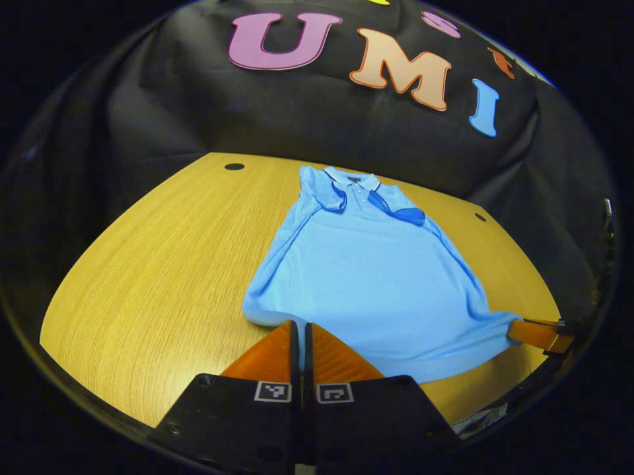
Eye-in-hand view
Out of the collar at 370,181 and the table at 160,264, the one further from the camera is the collar.
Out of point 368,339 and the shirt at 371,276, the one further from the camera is the shirt at 371,276.
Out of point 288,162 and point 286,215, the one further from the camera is point 288,162.
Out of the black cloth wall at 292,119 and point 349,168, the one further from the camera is point 349,168.
